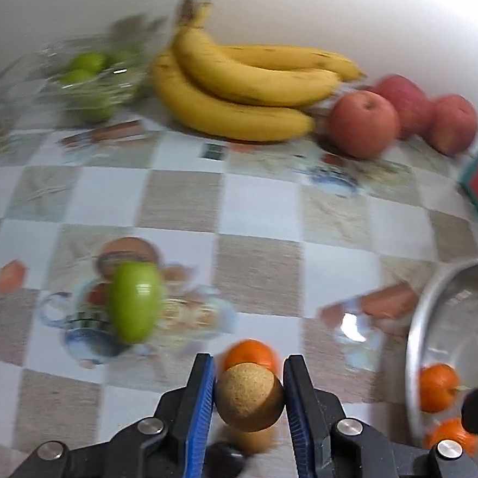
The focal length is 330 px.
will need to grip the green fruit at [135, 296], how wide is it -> 3.5 cm.
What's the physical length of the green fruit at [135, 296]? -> 5.2 cm.
